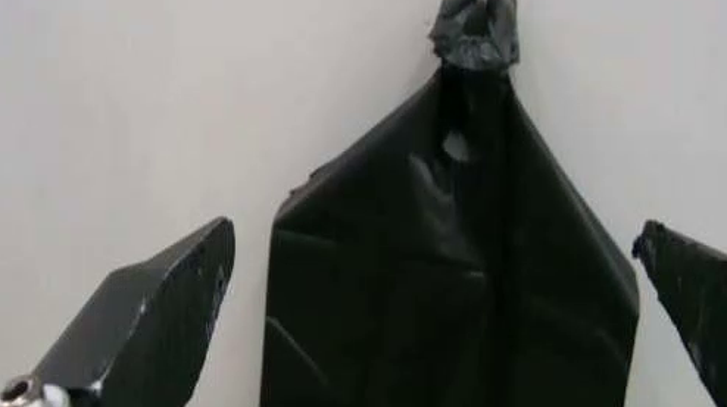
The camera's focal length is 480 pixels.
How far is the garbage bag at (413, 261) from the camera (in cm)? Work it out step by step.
Actual size: about 28.6 cm
Edge pixels: (271, 251), (632, 278)
Size in the image = sqrt((632 - 271)^2 + (278 - 251)^2) = 362 px
Distance = focal length * actual size / size in the image = 480 * 28.6 / 362 = 37.9 cm
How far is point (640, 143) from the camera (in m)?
0.37
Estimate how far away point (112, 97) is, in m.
0.50
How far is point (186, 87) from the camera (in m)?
0.48
